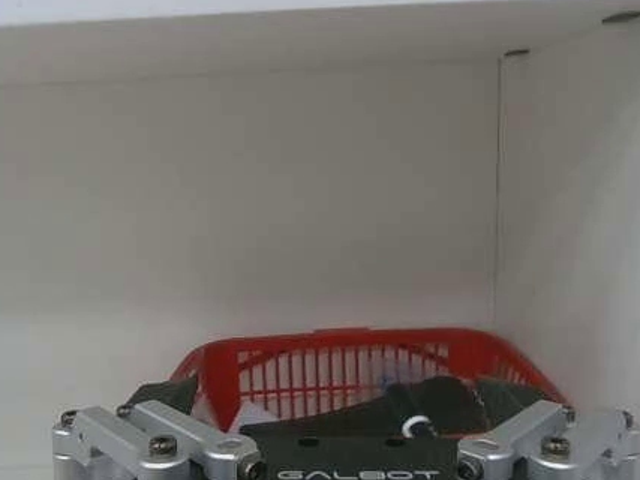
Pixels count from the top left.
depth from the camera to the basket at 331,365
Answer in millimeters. 491 millimeters or so.
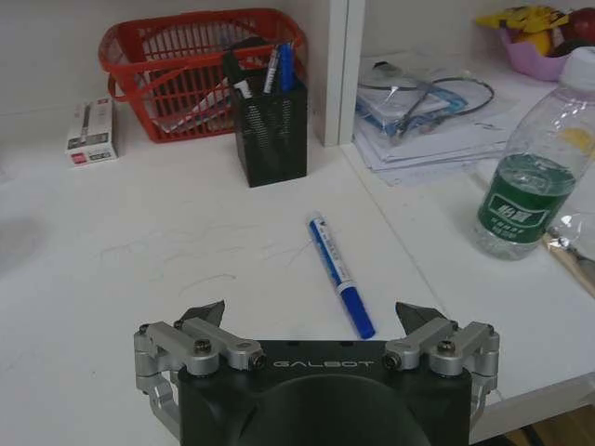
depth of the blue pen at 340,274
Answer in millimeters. 321 millimeters or so.
